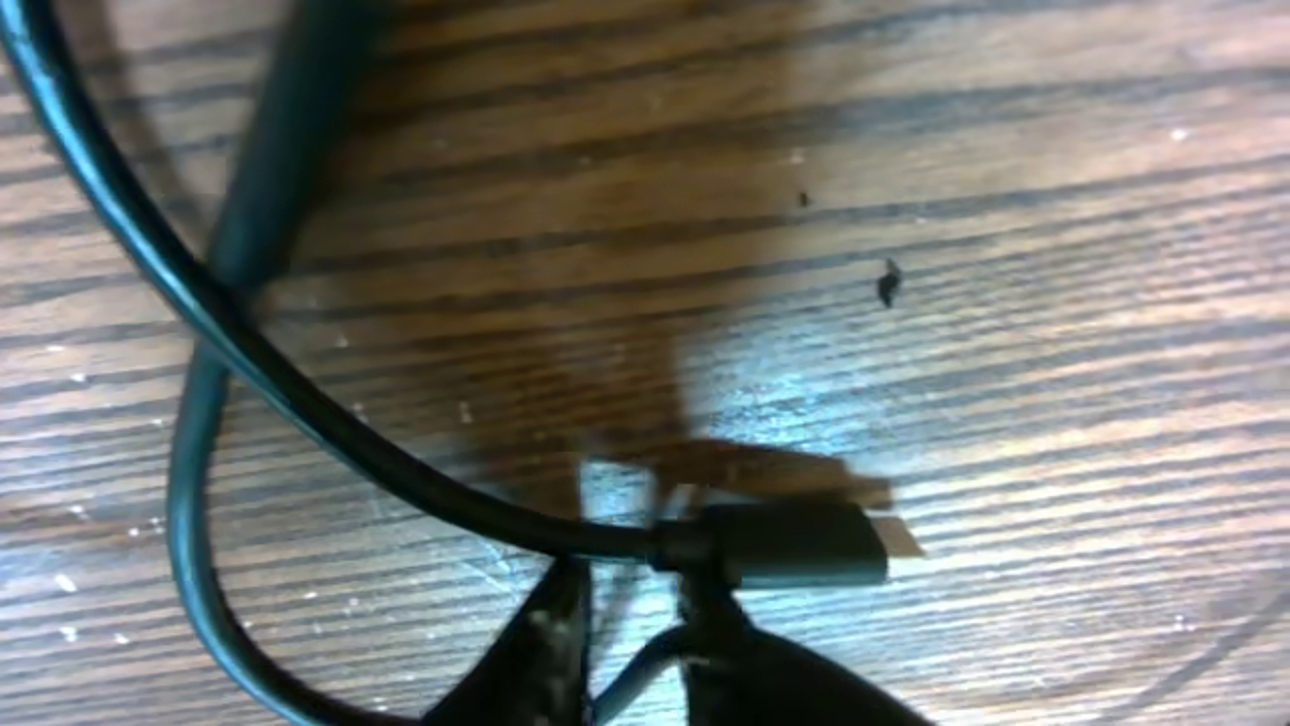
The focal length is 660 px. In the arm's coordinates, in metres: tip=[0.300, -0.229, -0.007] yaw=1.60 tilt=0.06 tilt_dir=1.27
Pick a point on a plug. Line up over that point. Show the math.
Plug: at (795, 545)
Spot straight below the gripper: (640, 585)
Error right in the picture ≈ 0.020 m
Error up in the picture ≈ 0.013 m
Picture right, in the arm's axes = (cos(yaw), sin(yaw)) = (cos(1.60), sin(1.60)) = (-0.029, 1.000)
Picture up, in the arm's axes = (-sin(yaw), cos(yaw)) = (-1.000, -0.029)
Move = error right × picture right + error up × picture up = 0.020 × (-0.029, 1.000) + 0.013 × (-1.000, -0.029) = (-0.014, 0.020) m
New position = tip + move = (0.300, -0.229) + (-0.014, 0.020) = (0.286, -0.209) m
Distance to move = √((-0.014)² + 0.020²) = 0.024 m
Already lined up (within 0.02 m)? 0.024 ≥ 0.02, so no
